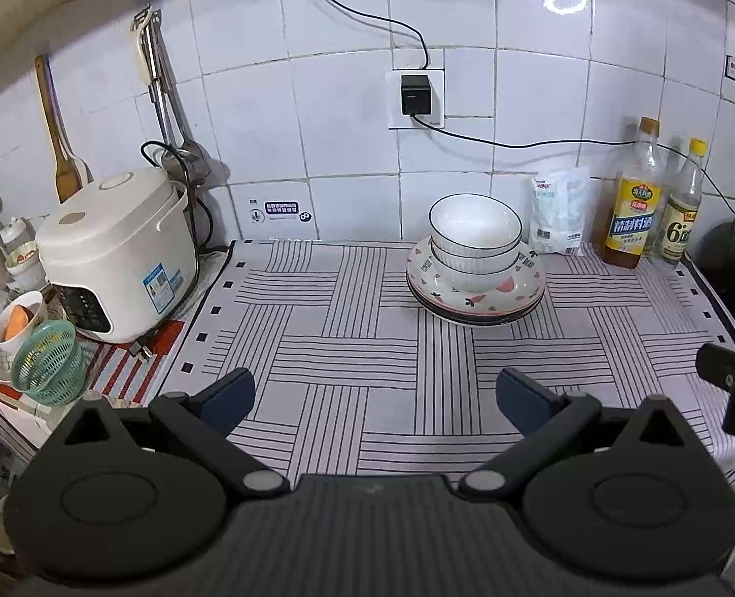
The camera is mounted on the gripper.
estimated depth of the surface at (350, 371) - 45.2 centimetres
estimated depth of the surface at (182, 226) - 54.2 centimetres
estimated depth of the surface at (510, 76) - 45.2 centimetres
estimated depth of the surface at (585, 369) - 41.2 centimetres
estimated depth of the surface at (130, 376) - 46.2 centimetres
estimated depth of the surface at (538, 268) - 50.1 centimetres
